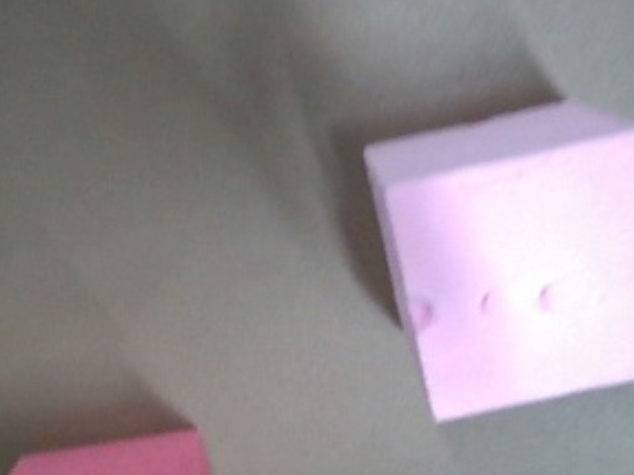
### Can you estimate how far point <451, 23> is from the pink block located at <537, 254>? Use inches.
3.0

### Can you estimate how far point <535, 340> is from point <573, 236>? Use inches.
1.0

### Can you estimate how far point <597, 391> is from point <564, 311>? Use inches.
3.1

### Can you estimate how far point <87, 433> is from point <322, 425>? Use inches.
2.9

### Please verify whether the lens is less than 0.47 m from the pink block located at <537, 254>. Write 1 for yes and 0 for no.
1

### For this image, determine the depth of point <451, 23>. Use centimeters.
24.0

